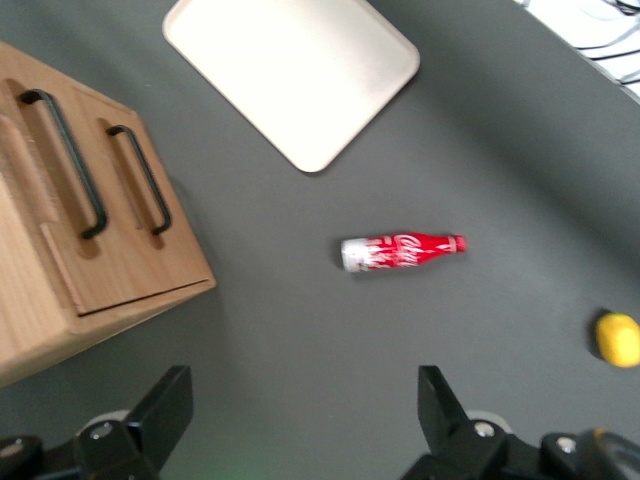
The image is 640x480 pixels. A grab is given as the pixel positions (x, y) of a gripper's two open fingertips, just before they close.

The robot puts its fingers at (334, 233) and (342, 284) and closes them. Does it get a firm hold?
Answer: No

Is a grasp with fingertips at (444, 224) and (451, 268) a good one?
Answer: No

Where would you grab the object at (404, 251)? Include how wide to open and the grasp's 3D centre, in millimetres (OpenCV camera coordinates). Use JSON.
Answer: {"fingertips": [[400, 227], [405, 271]], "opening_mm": 70, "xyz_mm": [124, 14, 615]}

